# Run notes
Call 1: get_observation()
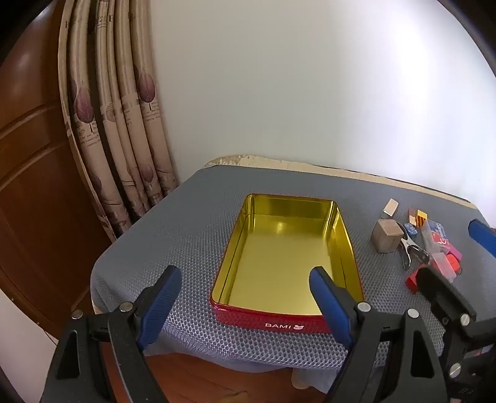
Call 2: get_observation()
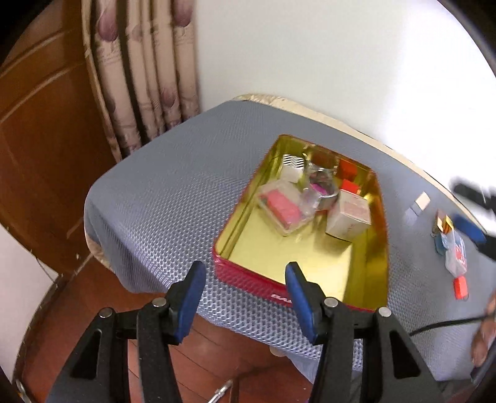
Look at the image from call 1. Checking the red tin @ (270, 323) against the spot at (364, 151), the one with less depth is the red tin @ (270, 323).
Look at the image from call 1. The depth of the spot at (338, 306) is 7 centimetres.
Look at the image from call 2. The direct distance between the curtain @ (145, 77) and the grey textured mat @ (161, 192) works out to 54 centimetres.
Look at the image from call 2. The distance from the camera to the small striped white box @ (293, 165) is 27 centimetres.
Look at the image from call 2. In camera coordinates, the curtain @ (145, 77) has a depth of 48 centimetres.
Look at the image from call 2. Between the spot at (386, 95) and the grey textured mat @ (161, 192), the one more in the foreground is the grey textured mat @ (161, 192).
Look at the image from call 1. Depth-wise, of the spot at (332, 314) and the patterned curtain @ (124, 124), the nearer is the spot at (332, 314).
